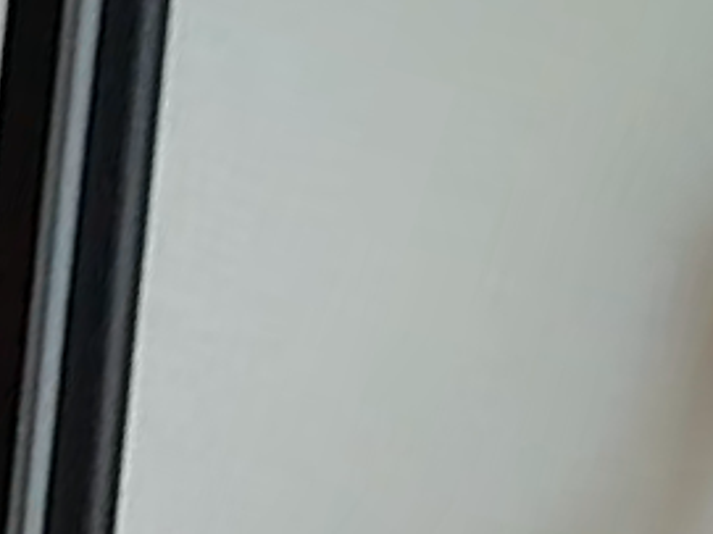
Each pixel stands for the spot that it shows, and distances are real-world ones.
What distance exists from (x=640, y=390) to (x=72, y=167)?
0.19m

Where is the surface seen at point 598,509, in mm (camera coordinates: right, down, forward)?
(68, 68, 439)

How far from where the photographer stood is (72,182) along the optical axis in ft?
1.12

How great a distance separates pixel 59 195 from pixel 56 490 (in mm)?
63

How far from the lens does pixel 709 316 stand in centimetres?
46.1

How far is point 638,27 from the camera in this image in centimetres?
47.8

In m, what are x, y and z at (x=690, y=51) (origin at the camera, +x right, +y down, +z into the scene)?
(0.101, -0.065, 0.475)

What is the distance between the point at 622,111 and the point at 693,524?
0.12 metres

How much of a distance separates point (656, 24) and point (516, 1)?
0.142ft

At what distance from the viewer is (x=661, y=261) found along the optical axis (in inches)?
18.15

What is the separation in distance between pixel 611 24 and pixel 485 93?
4.4 centimetres

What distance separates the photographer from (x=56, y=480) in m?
0.34

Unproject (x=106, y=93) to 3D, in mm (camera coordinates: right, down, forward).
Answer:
(-53, -37, 341)

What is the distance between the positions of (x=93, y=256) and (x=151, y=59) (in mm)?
44

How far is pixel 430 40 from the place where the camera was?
480 mm

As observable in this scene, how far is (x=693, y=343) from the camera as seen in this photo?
1.503ft

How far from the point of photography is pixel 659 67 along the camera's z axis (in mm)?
475

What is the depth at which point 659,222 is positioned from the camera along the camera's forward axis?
46.3 centimetres
